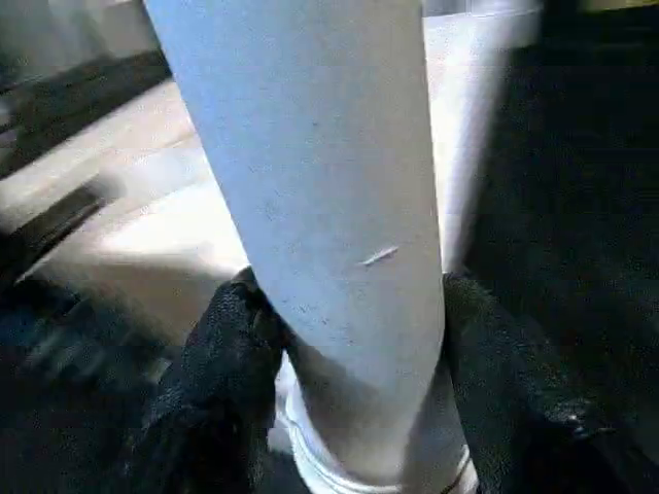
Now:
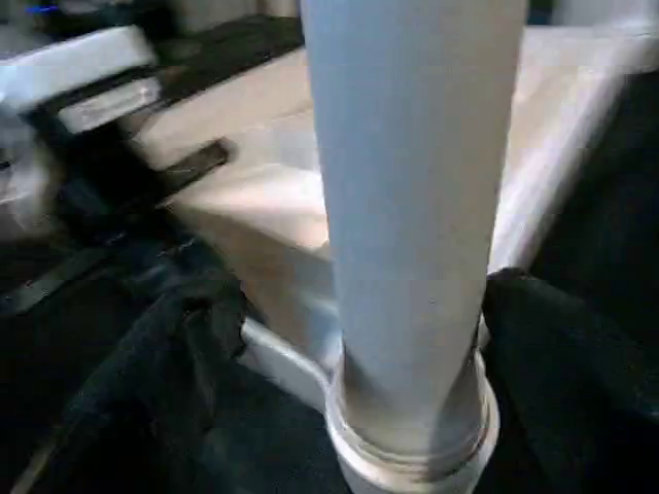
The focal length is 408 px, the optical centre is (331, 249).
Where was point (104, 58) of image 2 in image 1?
out of view
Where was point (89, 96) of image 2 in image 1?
out of view
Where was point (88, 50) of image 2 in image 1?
out of view
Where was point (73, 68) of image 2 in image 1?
out of view
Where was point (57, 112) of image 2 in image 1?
out of view
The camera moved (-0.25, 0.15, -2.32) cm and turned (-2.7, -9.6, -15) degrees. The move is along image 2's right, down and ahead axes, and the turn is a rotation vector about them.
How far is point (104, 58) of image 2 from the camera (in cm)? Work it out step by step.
Match in image 1: out of view, so can't triangulate
Estimated depth ≈ 14.1 cm
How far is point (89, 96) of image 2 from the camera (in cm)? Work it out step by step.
Match in image 1: out of view, so can't triangulate
Estimated depth ≈ 14.1 cm
